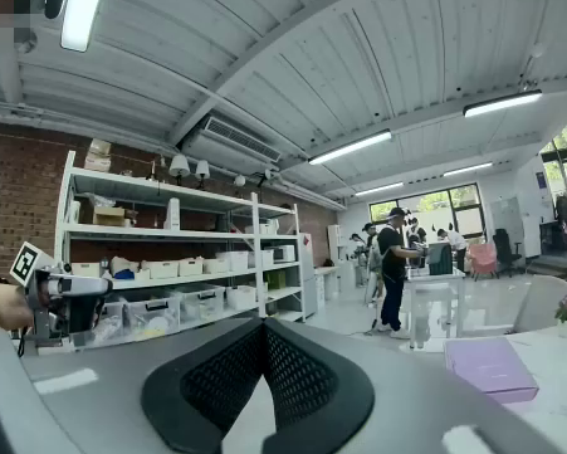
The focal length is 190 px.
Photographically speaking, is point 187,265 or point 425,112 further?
point 425,112

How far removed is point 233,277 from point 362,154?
3.294 m

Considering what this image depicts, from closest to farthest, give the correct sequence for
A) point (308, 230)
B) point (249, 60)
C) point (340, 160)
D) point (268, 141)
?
point (249, 60), point (268, 141), point (340, 160), point (308, 230)

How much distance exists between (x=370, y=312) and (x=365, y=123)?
3.169m

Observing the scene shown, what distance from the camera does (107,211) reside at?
1.110m

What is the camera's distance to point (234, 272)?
2025mm

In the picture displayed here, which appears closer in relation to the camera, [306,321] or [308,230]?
[306,321]

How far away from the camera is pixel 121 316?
1.043m

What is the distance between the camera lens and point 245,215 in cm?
314.4

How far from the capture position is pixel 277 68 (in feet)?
5.096

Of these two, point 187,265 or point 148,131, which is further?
point 148,131

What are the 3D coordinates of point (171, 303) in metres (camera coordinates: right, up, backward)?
(-0.889, -0.624, -1.310)

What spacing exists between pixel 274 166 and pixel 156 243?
233.2cm

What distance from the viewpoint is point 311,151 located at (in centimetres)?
322.3

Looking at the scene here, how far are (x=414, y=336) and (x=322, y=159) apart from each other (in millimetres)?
2627

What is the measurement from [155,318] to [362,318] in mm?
3036

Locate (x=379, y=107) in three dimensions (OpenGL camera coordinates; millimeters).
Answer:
(1309, 1589, -2188)

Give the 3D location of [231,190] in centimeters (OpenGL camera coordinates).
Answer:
(-87.6, 62.8, -312.7)

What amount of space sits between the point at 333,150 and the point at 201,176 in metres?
1.839

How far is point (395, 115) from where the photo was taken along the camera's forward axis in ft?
7.602

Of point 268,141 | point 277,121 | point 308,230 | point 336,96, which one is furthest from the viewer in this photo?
point 308,230

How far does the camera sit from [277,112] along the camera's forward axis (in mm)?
2222

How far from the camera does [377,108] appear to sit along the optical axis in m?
2.217
